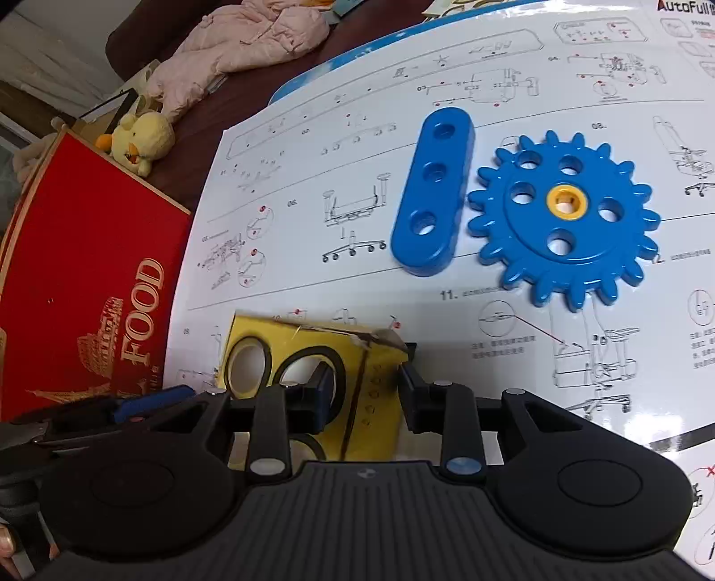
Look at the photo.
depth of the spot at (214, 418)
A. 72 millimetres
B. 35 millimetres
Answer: A
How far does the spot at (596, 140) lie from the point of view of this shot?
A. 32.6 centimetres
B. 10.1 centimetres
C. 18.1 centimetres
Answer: C
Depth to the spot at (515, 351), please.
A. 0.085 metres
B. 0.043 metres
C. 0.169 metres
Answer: C
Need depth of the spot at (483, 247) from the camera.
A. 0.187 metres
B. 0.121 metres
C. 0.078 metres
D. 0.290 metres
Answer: A
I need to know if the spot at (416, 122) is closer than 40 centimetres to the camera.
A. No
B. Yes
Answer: B
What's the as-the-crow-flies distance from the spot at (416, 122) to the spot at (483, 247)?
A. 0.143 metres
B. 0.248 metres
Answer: A
